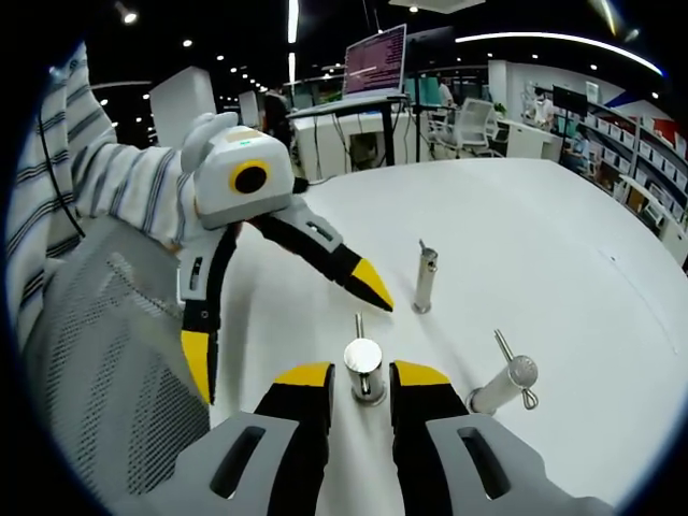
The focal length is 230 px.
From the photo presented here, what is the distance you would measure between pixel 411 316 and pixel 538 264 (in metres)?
0.188

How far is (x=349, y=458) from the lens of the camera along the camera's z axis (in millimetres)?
109

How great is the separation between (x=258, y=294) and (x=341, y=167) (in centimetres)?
187.6

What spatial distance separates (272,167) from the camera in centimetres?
13.5

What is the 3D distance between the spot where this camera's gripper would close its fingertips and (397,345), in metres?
0.058

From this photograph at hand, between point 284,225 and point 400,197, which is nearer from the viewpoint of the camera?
point 284,225

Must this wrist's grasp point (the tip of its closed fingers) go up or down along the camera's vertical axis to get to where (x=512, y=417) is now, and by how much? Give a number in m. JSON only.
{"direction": "down", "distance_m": 0.051}

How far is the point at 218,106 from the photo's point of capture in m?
3.644

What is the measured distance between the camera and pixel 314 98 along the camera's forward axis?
4179mm

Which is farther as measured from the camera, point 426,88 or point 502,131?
point 502,131

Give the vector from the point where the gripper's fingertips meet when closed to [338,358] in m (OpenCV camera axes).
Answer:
(-0.017, 0.014, 0.046)

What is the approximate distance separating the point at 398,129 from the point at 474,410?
81.96 inches

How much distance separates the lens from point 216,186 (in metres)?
0.121

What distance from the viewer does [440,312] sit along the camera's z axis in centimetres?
19.4

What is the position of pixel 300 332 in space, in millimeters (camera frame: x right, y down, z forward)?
(-48, 62, 193)

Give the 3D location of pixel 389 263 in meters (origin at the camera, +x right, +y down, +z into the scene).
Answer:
(0.039, 0.000, 0.251)

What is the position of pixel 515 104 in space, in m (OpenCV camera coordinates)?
(3.685, -3.646, 3.264)

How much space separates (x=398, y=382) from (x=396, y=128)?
6.833 feet

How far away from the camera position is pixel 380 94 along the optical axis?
0.532 m

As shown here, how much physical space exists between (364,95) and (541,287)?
2.352ft

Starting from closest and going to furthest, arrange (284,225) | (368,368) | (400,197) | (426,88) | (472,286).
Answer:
1. (368,368)
2. (284,225)
3. (472,286)
4. (400,197)
5. (426,88)

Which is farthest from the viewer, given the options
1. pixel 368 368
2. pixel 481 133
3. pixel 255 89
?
pixel 255 89

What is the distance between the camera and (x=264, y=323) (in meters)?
0.204

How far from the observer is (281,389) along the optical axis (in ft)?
0.259

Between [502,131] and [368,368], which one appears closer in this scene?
[368,368]

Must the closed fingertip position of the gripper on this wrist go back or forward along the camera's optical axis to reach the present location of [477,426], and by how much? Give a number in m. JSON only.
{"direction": "back", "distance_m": 0.081}

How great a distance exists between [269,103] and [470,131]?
2.574 metres
